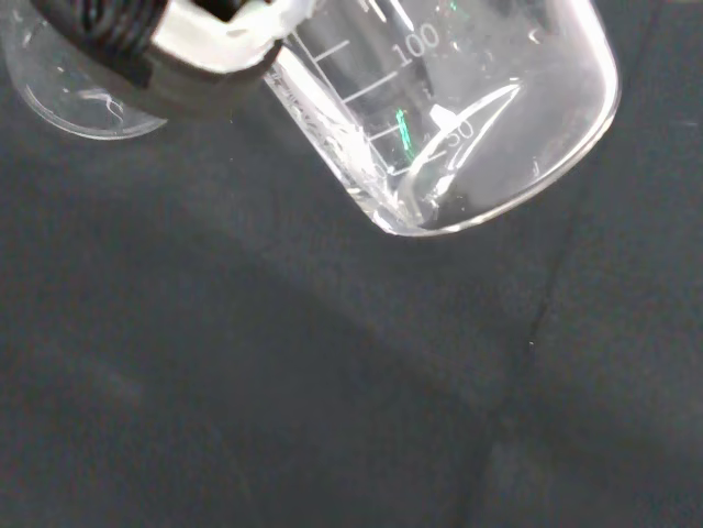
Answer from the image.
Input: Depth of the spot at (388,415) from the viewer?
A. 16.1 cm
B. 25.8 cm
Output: B. 25.8 cm
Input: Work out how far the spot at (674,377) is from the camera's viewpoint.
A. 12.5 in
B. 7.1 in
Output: A. 12.5 in
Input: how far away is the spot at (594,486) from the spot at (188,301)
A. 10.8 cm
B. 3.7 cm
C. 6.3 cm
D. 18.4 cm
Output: D. 18.4 cm
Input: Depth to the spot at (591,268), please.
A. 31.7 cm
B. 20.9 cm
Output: A. 31.7 cm
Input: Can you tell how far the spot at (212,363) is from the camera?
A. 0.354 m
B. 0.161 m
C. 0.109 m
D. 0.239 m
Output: D. 0.239 m
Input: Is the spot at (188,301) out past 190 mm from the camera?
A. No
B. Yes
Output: B. Yes
